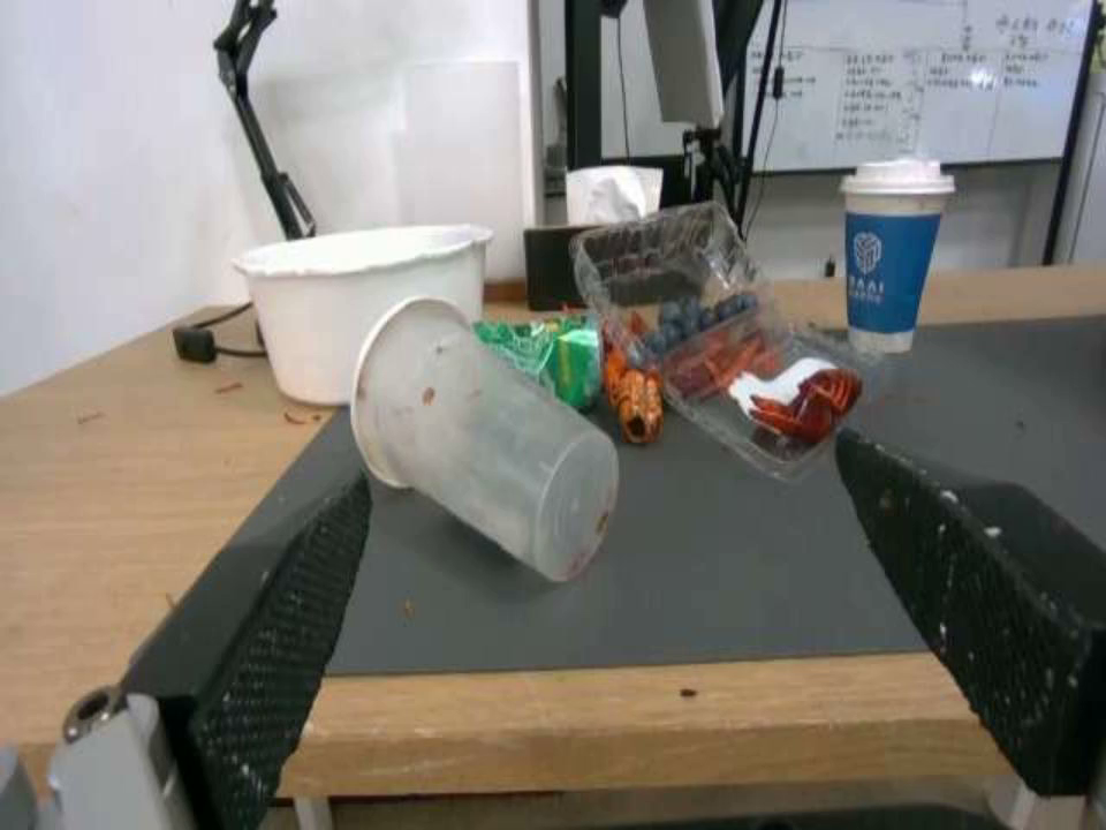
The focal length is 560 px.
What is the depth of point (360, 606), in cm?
26.1
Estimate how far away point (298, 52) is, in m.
0.744
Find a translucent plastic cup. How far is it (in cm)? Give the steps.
Pixel: (451, 424)
Edges: (363, 347), (598, 547)
Span in pixels = sqrt((598 - 363)^2 + (547 - 347)^2) = 309 px
Actual span ≈ 15.2 cm
Distance from the camera = focal length * actual span / span in pixels = 560 * 15.2 / 309 = 27.5 cm
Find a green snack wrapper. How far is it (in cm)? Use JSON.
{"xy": [559, 353], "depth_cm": 41.3}
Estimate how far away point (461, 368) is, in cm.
28.7
